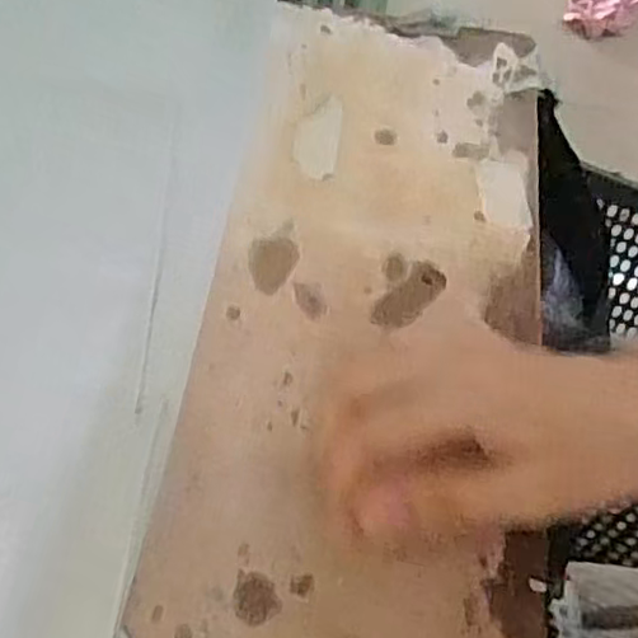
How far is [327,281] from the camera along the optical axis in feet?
1.18

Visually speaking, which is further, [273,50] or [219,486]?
[273,50]

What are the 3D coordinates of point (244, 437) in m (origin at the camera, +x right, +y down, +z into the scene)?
(-0.029, 0.046, 0.315)

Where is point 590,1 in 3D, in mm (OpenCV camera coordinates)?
(595, -696, 1690)

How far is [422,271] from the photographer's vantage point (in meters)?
0.37

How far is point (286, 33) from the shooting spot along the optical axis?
18.12 inches

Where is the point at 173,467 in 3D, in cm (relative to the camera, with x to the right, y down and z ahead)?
(-5.5, 5.6, 30.5)

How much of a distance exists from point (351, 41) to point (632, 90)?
1.30 meters

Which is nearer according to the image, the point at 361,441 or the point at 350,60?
the point at 361,441

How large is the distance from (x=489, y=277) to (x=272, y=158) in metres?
0.12

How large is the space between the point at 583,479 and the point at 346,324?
12.2cm

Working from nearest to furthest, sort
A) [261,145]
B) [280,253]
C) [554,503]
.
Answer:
[554,503]
[280,253]
[261,145]

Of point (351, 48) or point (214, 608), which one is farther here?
point (351, 48)

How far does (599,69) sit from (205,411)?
1.51 meters

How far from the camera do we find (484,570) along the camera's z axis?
0.29m

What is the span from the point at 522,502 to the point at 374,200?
177 mm

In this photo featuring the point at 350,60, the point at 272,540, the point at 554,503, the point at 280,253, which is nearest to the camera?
the point at 554,503

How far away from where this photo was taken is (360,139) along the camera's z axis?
0.41m

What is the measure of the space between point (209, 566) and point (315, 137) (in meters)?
0.22

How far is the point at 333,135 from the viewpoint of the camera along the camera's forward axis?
40.8 cm

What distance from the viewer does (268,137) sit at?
40.5 cm

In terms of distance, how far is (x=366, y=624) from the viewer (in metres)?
0.28

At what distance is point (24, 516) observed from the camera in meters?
0.29
